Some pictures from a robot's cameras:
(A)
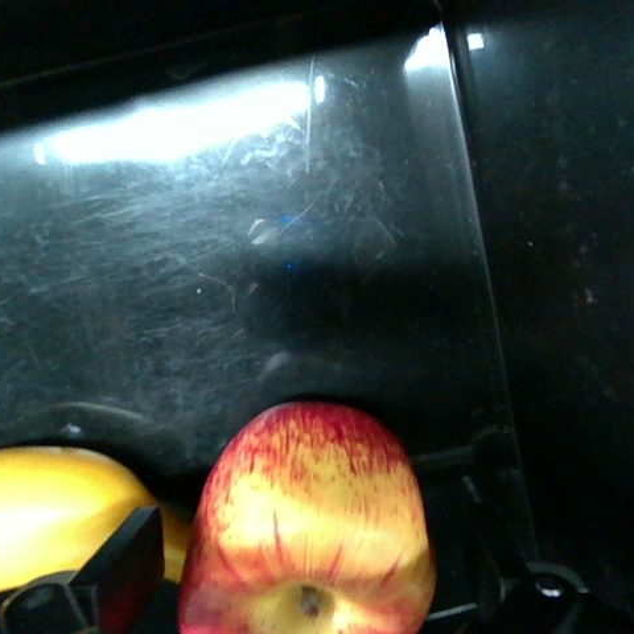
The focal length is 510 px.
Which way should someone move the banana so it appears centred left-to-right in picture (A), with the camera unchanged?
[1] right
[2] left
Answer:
[1]
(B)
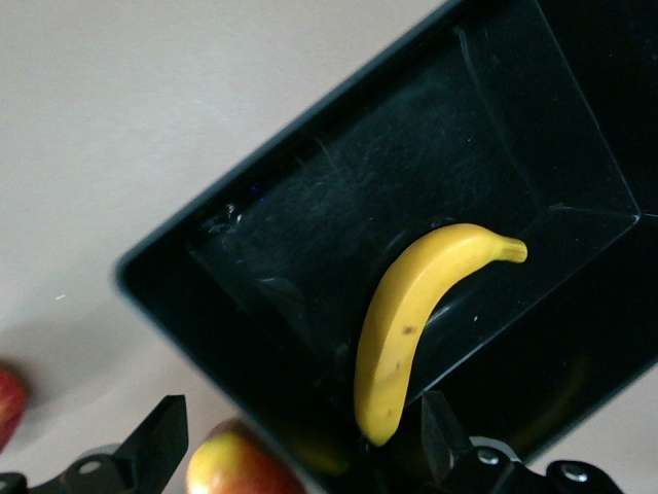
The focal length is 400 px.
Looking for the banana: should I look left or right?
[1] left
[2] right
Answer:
[2]
